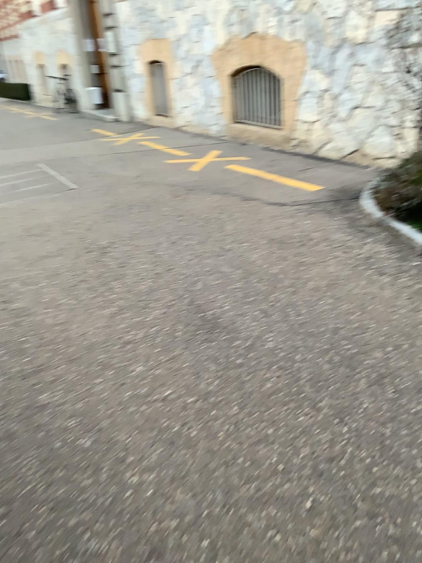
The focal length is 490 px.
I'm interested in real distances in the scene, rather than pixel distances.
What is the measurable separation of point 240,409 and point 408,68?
3029 mm

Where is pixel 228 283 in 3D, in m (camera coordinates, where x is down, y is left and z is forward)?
(0.01, -0.11, 3.07)

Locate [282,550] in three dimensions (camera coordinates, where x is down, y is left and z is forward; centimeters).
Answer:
(77, -21, 142)

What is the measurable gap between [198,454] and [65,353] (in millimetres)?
1058

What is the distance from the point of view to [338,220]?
3.86 m

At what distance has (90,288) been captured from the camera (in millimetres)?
3255

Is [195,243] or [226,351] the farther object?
[195,243]

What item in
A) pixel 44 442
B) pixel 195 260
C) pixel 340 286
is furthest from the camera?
pixel 195 260

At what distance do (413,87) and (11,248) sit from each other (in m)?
3.45

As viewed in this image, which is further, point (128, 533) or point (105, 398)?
point (105, 398)

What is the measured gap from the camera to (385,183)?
370cm

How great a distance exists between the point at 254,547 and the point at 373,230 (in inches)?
104

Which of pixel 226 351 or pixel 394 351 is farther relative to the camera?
pixel 226 351

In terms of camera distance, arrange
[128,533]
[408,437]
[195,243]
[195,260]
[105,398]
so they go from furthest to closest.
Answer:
[195,243] → [195,260] → [105,398] → [408,437] → [128,533]

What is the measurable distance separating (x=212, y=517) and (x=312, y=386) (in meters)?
0.73

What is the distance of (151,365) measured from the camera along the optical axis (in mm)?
2359

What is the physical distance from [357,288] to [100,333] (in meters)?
1.46

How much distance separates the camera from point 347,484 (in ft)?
5.26

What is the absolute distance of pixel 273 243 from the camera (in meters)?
3.57

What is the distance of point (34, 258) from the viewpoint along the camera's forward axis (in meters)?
3.93

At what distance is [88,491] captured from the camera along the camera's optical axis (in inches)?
67.2

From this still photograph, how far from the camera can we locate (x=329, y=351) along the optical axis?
2289mm

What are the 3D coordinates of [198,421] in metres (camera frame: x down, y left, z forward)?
(0.56, 0.05, 1.96)
